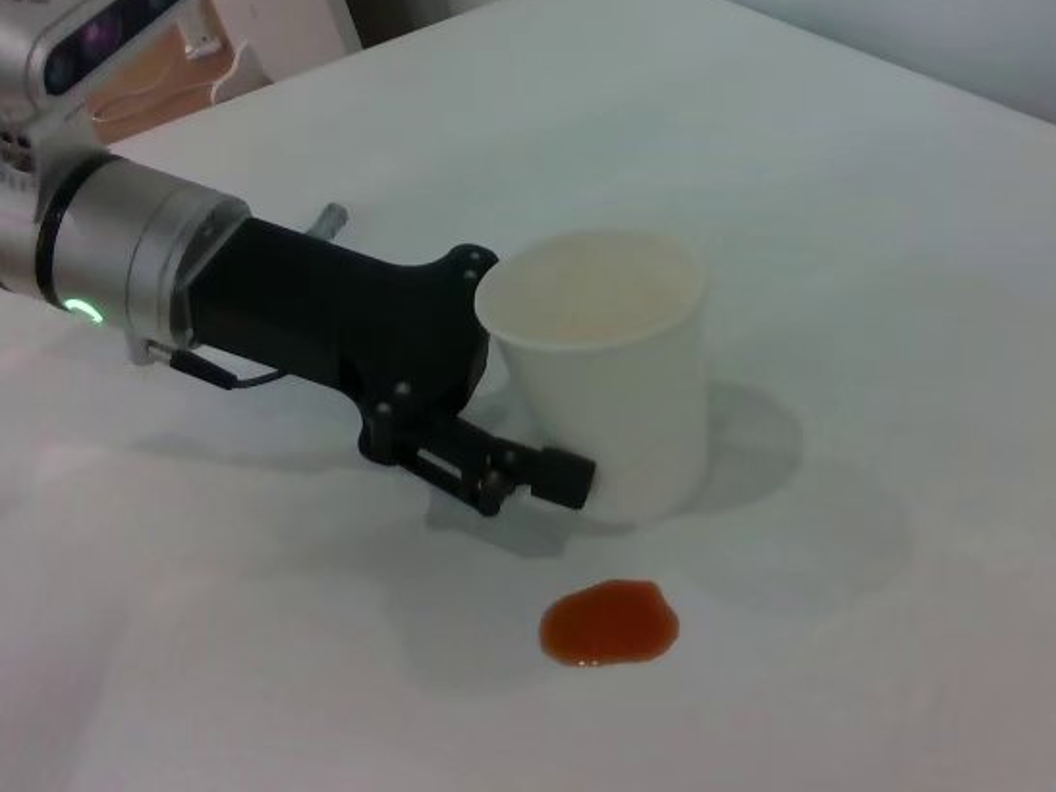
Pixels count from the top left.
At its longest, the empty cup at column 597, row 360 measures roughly 10 cm.
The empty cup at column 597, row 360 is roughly 6 cm across.
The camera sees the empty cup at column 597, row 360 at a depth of 35 cm.
